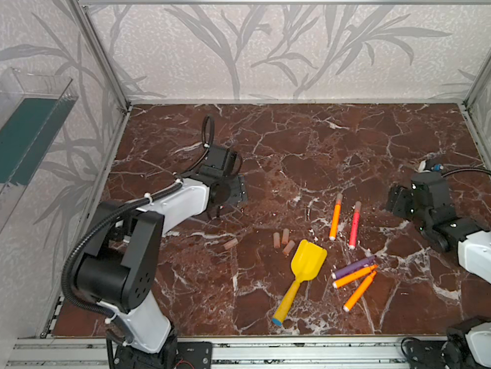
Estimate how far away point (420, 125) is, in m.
1.184
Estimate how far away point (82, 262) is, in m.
0.483
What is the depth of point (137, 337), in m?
0.587
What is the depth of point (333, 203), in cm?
98.9
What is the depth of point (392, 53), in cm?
114.3
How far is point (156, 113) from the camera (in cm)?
122.1
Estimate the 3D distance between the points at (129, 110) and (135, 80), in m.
0.108
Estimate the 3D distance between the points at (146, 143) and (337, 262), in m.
0.673
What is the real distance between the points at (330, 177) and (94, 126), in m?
0.731
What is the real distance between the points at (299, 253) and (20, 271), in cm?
62.2
